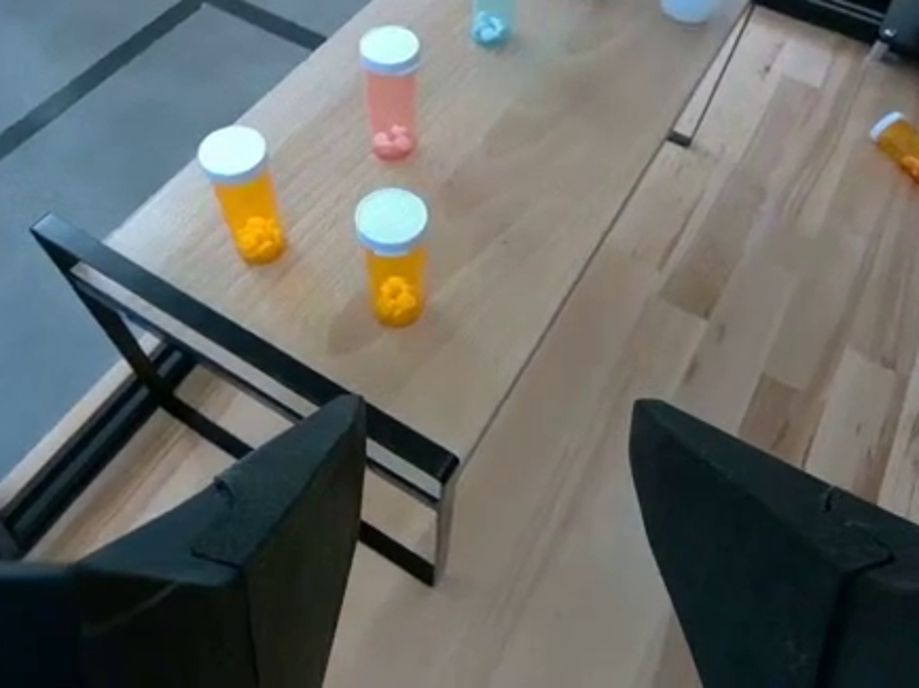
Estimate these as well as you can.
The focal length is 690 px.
- If the orange bottle at (898, 138) gets picked up only if it is not farther from the camera than the pink bottle at (390, 45), does the orange bottle at (898, 138) get picked up?
[a] no
[b] yes
- a
- If the pink bottle at (390, 45) is ranked as less distant from the camera than the orange bottle at (898, 138), is that ranking wrong or correct?
[a] correct
[b] wrong
- a
- Would the white cap at (390, 210) have to move rightward in the image to sit directly above or below the orange bottle at (898, 138)?
[a] yes
[b] no
- a
- To carry the orange bottle at (898, 138) over to the pink bottle at (390, 45), should the arm head toward the left side of the frame?
[a] no
[b] yes
- b
